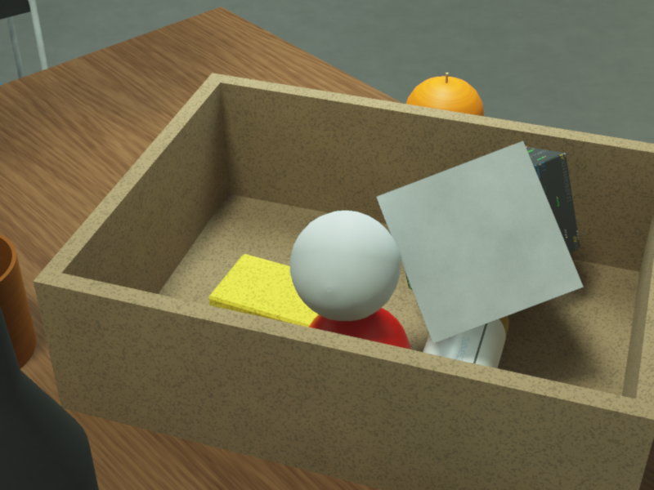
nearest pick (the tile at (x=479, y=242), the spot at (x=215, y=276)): tile at (x=479, y=242)
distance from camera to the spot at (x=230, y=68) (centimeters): 117.2
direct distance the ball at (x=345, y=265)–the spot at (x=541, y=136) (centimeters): 25.1
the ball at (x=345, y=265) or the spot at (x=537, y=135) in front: ball at (x=345, y=265)
